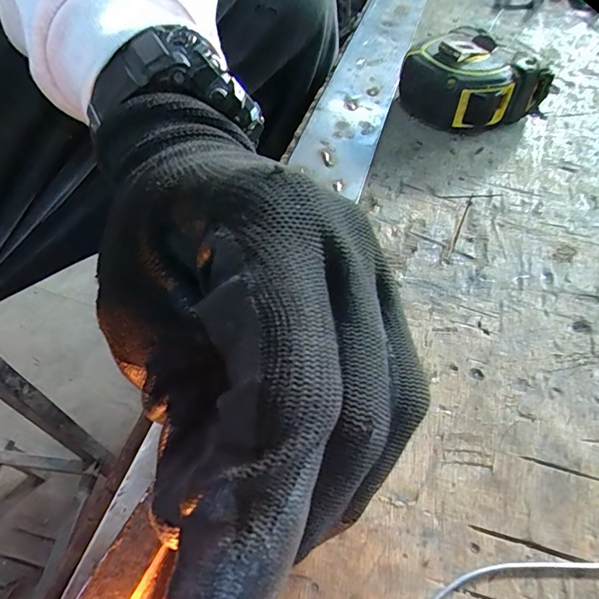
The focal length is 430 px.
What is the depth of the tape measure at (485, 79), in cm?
27.4
